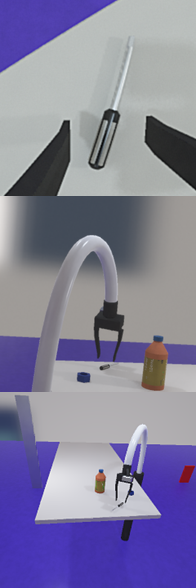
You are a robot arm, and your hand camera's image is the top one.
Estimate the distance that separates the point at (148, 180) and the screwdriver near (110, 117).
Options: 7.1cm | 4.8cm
7.1cm
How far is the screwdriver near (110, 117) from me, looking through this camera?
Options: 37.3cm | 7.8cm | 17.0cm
17.0cm
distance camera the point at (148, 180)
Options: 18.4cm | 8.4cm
18.4cm
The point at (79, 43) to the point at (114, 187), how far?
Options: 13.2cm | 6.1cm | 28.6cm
13.2cm
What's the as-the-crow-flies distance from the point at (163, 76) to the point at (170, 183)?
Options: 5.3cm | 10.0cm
10.0cm
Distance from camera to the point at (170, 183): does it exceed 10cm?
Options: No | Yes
Yes
